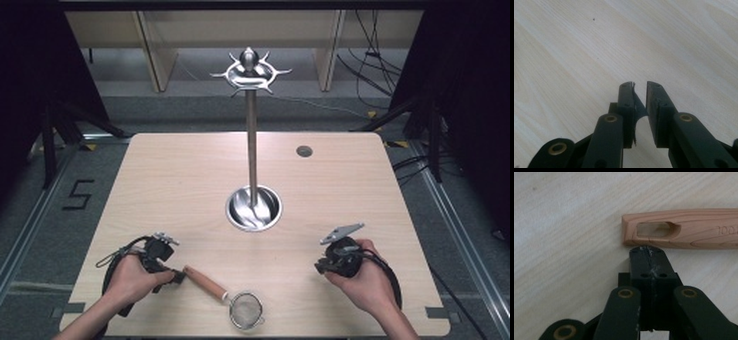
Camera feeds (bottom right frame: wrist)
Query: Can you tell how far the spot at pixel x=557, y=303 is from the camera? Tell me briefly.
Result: Estimated at 0.107 m.
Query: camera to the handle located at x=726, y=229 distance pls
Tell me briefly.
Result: It's 0.108 m away.
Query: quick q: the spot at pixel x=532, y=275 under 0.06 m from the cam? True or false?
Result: false
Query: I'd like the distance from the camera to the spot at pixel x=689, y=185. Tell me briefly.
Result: Depth: 0.119 m.
